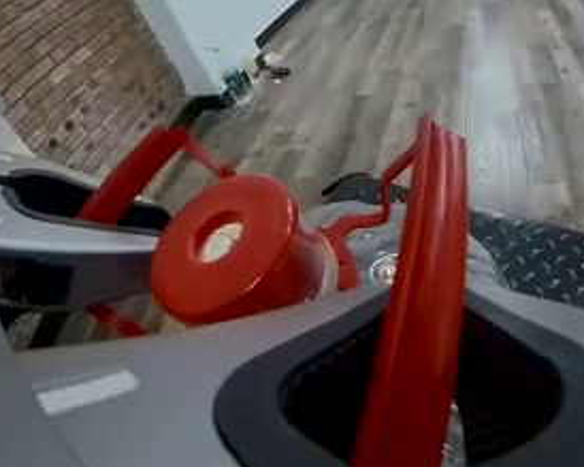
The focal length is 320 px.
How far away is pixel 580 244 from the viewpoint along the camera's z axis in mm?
438

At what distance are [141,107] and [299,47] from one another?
3.094 feet

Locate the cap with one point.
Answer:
(231, 246)

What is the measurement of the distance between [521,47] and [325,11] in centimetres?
155.2

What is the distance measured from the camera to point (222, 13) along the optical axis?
1436 mm

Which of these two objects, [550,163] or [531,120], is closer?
[550,163]

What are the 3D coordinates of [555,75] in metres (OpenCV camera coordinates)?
(0.949, -0.545, 0.801)

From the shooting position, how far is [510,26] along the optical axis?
1.053 meters

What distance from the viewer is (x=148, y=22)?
1.347 metres

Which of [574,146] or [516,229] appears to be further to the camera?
[574,146]

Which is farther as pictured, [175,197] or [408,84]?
[175,197]

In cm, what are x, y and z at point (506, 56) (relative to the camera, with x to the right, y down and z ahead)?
(85.3, -70.9, 96.8)

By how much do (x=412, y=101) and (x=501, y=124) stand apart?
375 mm

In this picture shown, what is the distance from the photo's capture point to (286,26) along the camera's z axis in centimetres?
207.0

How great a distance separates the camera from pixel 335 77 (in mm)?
1397

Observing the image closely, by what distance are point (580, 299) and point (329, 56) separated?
1.599 m

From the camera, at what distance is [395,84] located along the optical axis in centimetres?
118.5

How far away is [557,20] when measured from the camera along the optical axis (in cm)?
92.4
